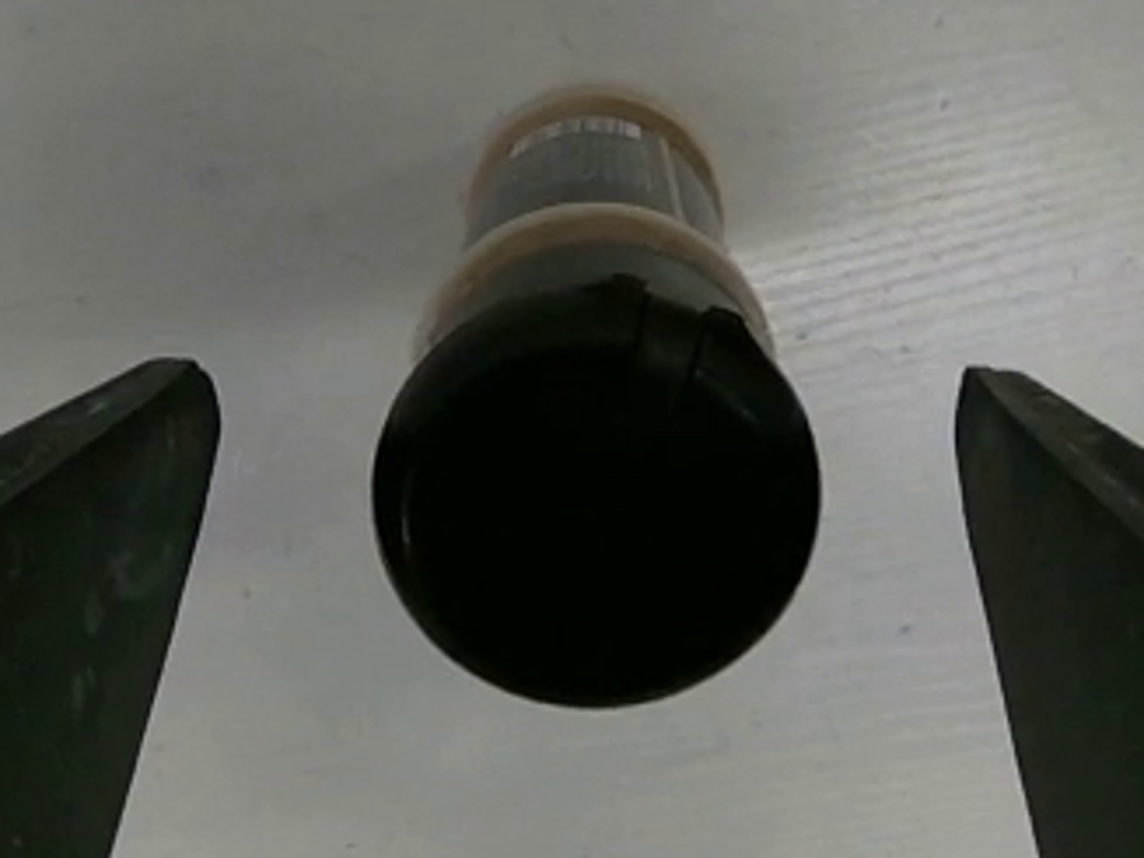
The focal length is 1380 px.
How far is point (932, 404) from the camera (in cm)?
23.4
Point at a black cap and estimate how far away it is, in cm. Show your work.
Position in the image: (596, 464)
Opposite edges: (379, 540), (815, 452)
Apparent size = sqrt((815 - 379)^2 + (540 - 452)^2) = 445 px
True size ≈ 4.1 cm
Distance = focal length * true size / apparent size = 1380 * 4.1 / 445 = 12.7 cm
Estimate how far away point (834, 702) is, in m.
0.250
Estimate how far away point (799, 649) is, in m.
0.247
